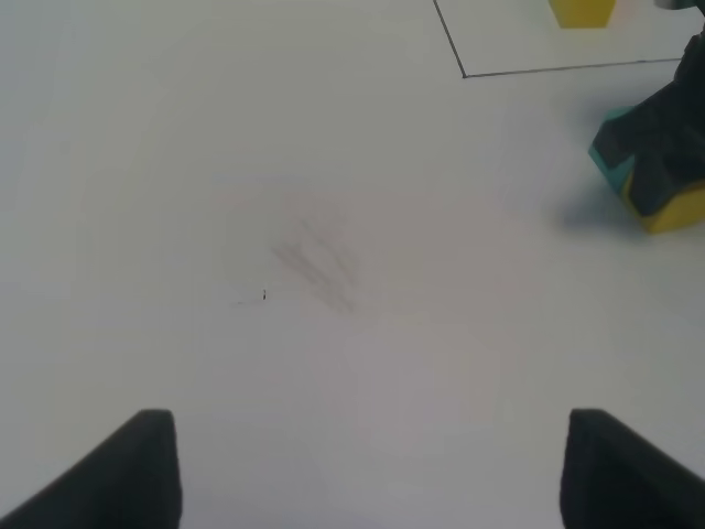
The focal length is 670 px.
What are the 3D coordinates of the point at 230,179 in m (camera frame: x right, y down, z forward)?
(-0.087, -0.061, 0.457)

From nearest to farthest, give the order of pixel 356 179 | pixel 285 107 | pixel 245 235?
pixel 245 235 → pixel 356 179 → pixel 285 107

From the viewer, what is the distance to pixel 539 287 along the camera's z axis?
1.389 feet

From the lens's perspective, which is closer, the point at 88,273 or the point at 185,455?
the point at 185,455

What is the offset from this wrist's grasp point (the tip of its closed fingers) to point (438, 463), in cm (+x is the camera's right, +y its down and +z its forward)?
(3.9, 7.3, 23.1)

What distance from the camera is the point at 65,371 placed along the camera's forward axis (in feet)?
1.214

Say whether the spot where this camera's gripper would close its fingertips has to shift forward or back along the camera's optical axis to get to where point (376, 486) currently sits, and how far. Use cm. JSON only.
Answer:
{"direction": "forward", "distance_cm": 22.2}

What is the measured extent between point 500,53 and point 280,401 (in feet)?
1.148

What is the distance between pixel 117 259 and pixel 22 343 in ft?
0.235

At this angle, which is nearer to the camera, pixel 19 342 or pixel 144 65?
pixel 19 342

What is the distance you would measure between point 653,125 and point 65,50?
42.6cm

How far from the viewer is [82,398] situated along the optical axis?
0.362 metres

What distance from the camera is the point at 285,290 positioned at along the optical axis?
40.9 cm

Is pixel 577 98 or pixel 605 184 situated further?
pixel 577 98

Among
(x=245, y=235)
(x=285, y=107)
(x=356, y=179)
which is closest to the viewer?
(x=245, y=235)

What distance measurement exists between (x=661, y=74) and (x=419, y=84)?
0.659 ft

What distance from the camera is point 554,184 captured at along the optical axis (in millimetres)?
475

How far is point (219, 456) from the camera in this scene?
34.8 centimetres

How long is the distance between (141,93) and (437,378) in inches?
12.02

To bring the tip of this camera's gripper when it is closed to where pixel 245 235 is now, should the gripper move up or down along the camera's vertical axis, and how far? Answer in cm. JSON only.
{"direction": "up", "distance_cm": 5.2}

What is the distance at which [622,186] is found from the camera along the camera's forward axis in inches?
16.99

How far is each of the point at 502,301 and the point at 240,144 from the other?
0.213 meters

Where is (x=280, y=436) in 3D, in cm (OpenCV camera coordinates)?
(-4.2, 9.0, 35.8)

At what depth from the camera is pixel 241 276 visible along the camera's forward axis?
1.356 feet

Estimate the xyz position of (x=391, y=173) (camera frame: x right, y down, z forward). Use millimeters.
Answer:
(23, -67, 471)

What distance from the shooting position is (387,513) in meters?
0.339

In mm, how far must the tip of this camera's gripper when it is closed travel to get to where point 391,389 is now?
257
